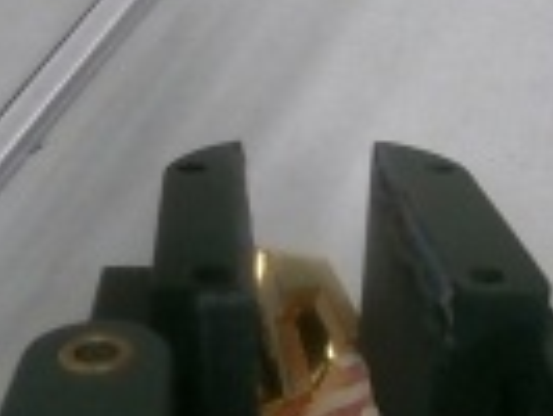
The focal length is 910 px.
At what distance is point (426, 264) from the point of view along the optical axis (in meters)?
0.089

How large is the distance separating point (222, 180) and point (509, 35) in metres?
0.060

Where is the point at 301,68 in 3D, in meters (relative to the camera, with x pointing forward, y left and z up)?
(0.141, -0.004, 0.021)

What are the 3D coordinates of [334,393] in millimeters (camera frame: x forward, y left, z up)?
(102, -7, -21)

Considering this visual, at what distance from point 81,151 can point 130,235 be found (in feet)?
0.052

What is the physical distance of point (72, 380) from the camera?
75mm

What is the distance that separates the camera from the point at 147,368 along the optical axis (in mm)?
77

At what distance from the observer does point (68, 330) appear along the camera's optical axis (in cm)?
8.2

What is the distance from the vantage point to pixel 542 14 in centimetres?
14.6

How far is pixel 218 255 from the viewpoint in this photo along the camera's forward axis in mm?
91

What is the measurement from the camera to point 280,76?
14.1cm

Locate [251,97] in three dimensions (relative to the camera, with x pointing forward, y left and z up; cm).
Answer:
(13.9, 0.4, 1.6)

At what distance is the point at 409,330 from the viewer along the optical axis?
9.1 cm

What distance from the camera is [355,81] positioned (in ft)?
0.461

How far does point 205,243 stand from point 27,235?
4.6 cm

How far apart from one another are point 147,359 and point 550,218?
73mm

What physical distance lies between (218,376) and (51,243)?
5.2 cm
